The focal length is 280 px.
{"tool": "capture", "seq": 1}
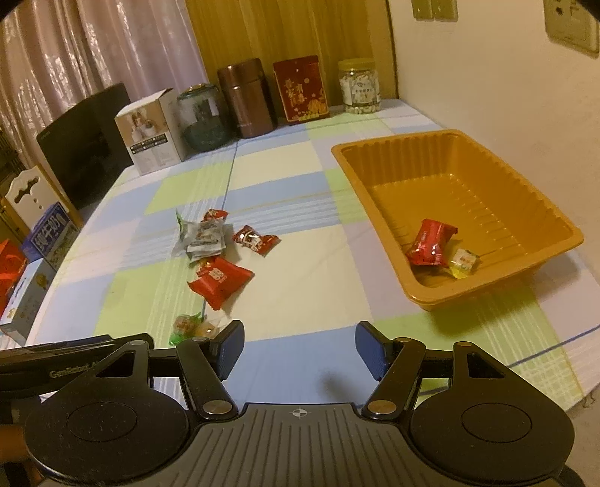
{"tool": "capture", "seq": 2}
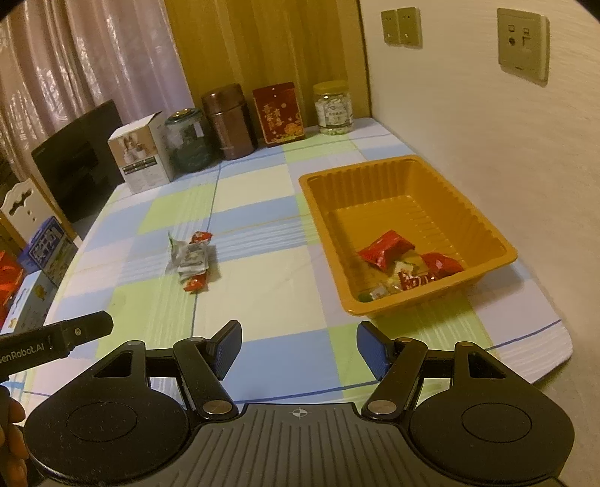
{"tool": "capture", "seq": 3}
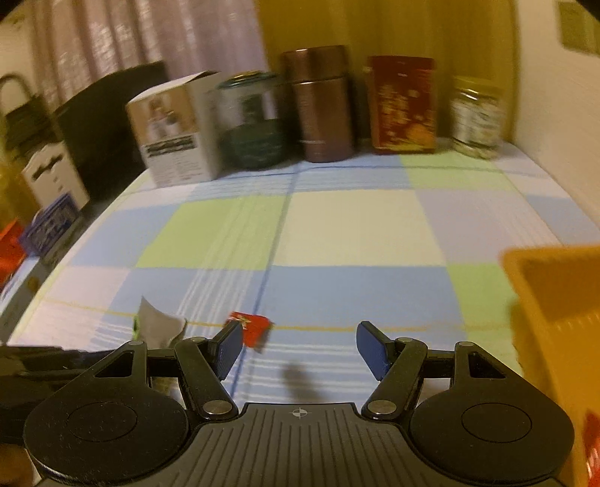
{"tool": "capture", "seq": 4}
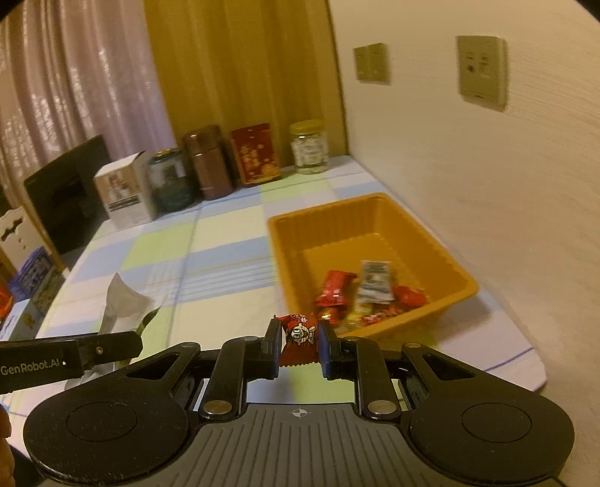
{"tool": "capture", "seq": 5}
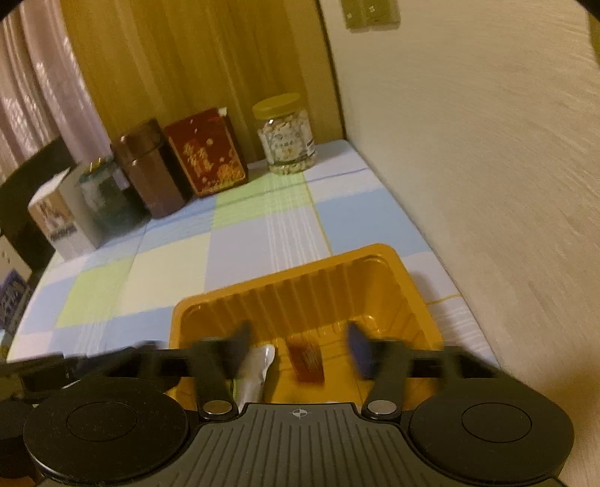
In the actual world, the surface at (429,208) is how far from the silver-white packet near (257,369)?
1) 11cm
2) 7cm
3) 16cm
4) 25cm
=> 4) 25cm
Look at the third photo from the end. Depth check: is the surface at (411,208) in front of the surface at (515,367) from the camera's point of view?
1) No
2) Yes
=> 1) No
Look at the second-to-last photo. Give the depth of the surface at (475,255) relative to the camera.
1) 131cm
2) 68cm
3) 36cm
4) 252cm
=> 3) 36cm
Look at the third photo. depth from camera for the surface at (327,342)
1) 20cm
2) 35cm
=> 1) 20cm
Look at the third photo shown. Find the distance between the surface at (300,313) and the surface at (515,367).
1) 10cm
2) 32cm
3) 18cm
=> 3) 18cm
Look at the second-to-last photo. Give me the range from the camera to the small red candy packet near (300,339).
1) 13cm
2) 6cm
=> 1) 13cm
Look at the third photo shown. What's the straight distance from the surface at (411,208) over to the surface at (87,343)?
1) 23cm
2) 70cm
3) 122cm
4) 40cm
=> 4) 40cm
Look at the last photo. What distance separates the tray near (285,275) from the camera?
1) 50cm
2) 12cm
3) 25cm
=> 3) 25cm
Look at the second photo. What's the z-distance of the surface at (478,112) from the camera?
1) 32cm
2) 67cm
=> 1) 32cm
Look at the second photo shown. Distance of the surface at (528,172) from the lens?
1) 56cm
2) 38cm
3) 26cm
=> 3) 26cm
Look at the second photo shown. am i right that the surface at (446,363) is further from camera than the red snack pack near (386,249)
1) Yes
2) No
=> 2) No
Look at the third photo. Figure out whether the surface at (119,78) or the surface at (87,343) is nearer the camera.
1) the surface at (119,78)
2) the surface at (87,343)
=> 2) the surface at (87,343)
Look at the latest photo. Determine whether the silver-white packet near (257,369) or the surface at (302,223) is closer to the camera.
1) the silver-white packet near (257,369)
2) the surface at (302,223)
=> 1) the silver-white packet near (257,369)
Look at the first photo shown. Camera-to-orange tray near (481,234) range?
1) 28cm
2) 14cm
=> 1) 28cm
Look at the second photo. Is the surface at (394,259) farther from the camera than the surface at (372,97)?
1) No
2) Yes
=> 1) No
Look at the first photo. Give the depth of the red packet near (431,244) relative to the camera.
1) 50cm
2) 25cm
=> 2) 25cm
